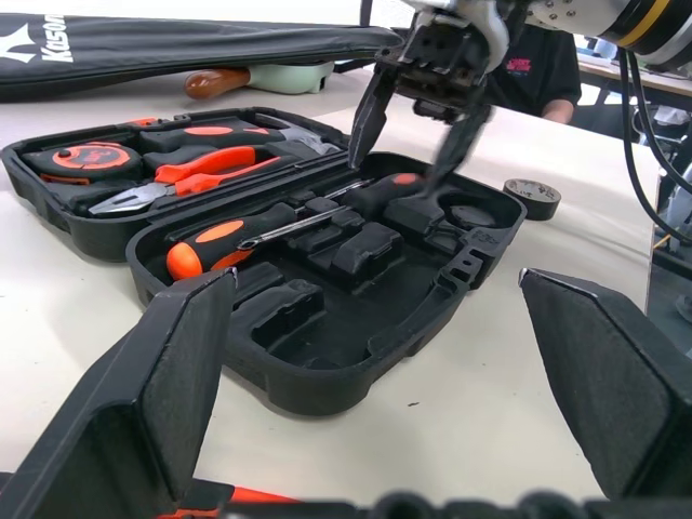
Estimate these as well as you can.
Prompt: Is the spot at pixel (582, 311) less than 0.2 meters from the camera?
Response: Yes

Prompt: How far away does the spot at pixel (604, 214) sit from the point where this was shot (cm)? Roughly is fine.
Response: 39 centimeters

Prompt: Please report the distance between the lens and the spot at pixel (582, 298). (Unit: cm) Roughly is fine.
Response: 8 centimeters

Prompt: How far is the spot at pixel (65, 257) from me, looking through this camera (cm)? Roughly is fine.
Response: 23 centimeters

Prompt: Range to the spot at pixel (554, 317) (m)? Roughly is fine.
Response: 0.09 meters

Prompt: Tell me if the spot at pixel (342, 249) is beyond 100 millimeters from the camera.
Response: Yes

